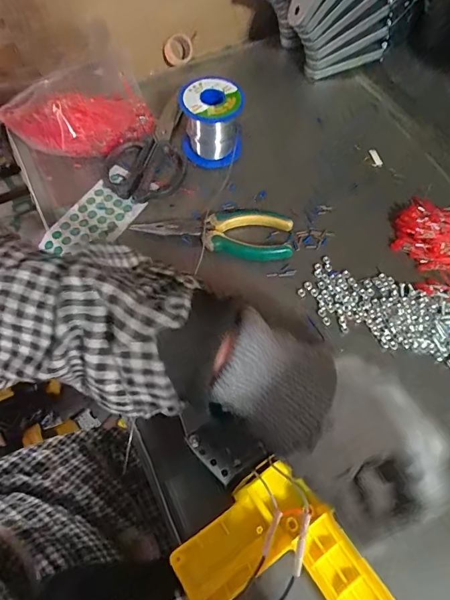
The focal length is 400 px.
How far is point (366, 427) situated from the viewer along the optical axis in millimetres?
190

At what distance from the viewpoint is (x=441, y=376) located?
0.33m

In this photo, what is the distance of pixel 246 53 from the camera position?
1.714ft

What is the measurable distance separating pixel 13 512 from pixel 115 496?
0.11 metres

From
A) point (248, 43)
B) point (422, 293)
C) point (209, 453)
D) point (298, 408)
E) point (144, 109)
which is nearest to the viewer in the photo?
point (298, 408)

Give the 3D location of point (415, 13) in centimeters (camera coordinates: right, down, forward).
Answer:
(24.2, -36.4, 50.4)

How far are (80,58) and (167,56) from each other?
0.343 ft

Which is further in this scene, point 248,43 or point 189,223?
point 248,43

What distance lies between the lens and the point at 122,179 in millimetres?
427

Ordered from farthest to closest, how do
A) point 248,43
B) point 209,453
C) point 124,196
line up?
point 248,43 > point 124,196 > point 209,453

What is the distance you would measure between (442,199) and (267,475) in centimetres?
33.4

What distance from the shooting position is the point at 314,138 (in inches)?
18.52

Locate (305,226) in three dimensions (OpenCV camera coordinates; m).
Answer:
(0.080, -0.073, 0.396)

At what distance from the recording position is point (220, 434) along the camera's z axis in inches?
11.19

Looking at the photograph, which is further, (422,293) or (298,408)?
(422,293)

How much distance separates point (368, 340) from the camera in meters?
0.35

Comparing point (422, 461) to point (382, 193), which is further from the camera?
point (382, 193)

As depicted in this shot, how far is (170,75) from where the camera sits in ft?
1.64

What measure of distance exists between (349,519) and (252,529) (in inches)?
3.94

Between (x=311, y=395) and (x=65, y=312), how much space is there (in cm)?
12.9

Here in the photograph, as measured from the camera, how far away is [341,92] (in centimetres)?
49.9

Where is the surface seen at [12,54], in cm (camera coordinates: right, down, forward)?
(-22.9, -26.5, 42.7)

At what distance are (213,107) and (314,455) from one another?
1.093 ft
